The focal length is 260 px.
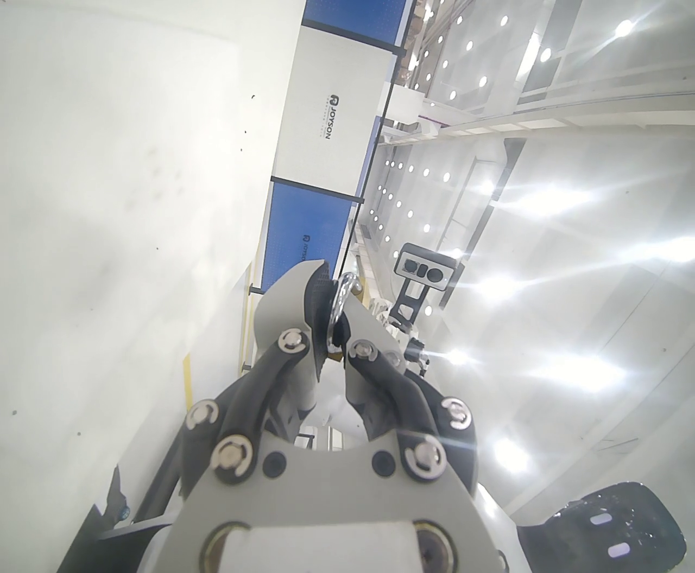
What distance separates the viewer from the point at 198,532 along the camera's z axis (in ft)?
0.161

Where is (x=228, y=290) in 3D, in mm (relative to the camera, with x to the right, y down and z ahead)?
(-197, 8, 466)

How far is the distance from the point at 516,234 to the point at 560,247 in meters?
0.960

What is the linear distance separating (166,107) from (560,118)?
6.449 metres

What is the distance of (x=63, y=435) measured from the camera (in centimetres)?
14.4

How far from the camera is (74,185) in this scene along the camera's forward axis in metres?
0.116

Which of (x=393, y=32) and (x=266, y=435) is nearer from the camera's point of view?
(x=266, y=435)

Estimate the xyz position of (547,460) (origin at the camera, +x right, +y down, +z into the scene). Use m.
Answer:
(3.713, 3.081, 4.284)

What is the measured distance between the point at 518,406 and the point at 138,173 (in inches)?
252.65

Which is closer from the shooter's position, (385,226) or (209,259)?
(209,259)

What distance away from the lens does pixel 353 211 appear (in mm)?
2864

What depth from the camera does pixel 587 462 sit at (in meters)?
3.775

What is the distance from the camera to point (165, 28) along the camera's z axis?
14.2 centimetres

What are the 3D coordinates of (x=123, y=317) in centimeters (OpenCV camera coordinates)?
(-15.3, 2.3, 18.0)

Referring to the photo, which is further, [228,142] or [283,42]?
[283,42]

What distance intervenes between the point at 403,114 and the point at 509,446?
7582 mm

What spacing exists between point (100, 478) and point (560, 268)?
19.892 ft

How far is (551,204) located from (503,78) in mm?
3169

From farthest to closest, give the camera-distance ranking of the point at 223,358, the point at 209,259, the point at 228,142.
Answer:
the point at 223,358
the point at 209,259
the point at 228,142

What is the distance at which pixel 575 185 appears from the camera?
14.268 ft

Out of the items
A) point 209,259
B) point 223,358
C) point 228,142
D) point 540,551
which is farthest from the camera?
point 223,358

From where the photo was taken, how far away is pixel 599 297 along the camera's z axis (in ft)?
12.825

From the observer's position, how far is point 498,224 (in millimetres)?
5787
